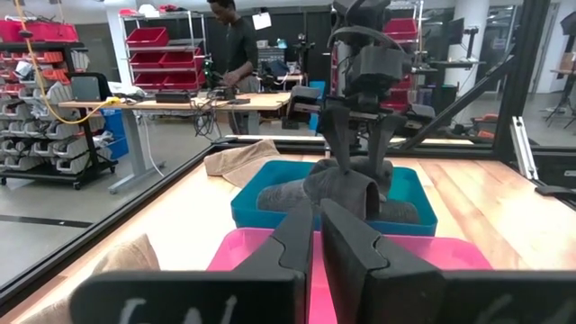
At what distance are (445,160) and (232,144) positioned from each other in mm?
573

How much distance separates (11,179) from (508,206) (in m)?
4.24

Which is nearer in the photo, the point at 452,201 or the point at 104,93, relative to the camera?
the point at 452,201

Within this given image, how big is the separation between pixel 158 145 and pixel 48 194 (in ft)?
4.15

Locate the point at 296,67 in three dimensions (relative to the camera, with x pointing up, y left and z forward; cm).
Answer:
(146.7, -9.0, 440.8)

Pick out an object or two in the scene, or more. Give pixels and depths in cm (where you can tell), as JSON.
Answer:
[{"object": "person", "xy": [231, 49]}, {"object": "dark grey hat", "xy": [346, 190], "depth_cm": 34.8}]

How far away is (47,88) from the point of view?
95.25 inches

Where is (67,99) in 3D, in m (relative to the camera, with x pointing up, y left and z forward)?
(0.567, 1.937, 2.498)

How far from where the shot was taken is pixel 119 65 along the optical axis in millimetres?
5124

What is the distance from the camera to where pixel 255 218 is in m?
0.38

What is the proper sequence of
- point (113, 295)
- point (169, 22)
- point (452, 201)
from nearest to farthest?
point (113, 295) → point (452, 201) → point (169, 22)

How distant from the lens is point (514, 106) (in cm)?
65.5

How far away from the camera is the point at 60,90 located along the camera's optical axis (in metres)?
2.47

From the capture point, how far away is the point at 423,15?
11.955 ft

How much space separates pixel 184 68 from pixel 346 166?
16.898 ft

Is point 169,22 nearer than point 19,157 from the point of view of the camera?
No

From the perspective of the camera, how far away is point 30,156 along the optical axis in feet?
9.41

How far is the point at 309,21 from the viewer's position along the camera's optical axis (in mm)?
4374
